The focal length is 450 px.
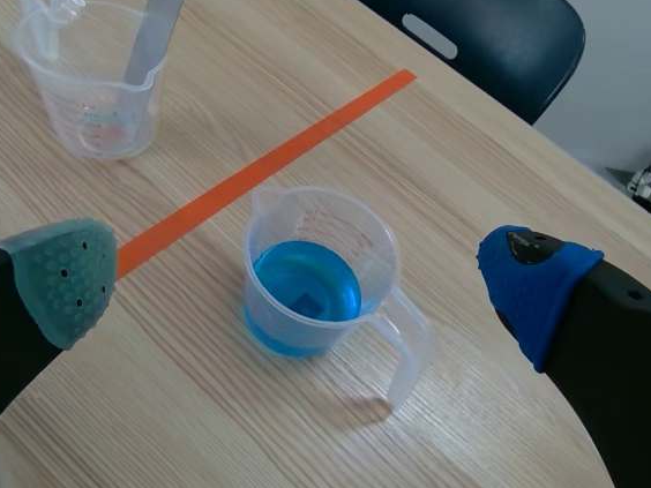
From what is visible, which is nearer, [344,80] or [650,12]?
[344,80]

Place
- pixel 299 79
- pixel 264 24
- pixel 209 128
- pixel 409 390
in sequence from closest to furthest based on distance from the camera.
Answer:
pixel 409 390, pixel 209 128, pixel 299 79, pixel 264 24

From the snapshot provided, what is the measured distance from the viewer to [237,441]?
0.908 ft

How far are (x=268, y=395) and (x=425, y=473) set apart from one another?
114mm

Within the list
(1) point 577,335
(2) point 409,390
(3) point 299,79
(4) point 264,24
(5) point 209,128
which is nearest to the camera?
(1) point 577,335

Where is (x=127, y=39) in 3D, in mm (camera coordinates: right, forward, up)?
(-151, 342, 156)

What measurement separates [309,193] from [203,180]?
0.127 m

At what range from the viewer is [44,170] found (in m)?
0.338

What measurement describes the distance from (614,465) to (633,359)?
2.1 cm

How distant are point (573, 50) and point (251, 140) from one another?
46.0 cm

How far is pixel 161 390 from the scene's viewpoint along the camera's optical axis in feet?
0.920

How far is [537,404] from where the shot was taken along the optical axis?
0.340 meters

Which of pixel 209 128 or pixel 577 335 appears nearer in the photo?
pixel 577 335

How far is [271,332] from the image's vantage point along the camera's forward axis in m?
0.271

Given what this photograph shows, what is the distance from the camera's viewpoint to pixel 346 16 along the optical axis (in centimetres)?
55.5

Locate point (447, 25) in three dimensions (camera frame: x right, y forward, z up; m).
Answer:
(0.187, 0.672, 0.335)

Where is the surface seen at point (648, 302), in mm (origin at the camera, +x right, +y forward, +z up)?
(54, 73, -10)

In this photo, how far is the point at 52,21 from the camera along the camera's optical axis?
311mm

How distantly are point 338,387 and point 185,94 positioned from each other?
0.293 meters

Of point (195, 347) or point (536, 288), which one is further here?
point (195, 347)

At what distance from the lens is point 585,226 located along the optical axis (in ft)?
1.516

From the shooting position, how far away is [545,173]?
1.611 feet

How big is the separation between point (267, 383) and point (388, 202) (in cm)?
19.4
